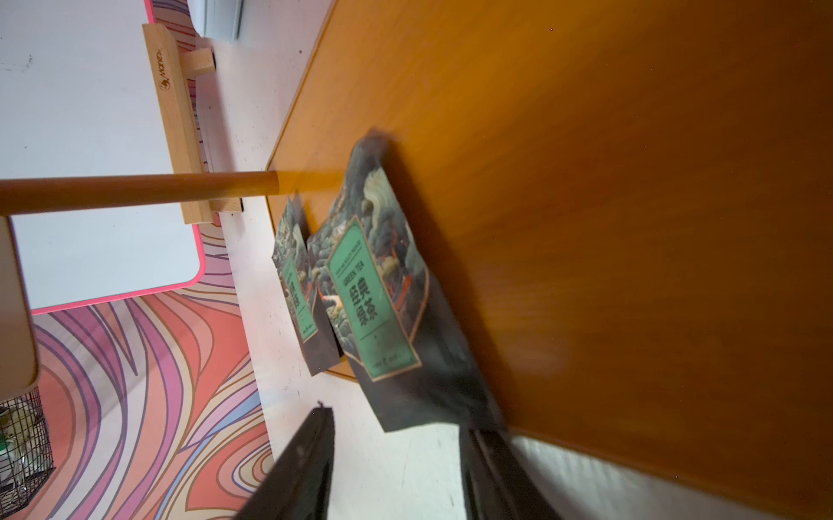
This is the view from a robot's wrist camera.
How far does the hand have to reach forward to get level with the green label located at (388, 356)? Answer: 0.6 inches from the fingertips.
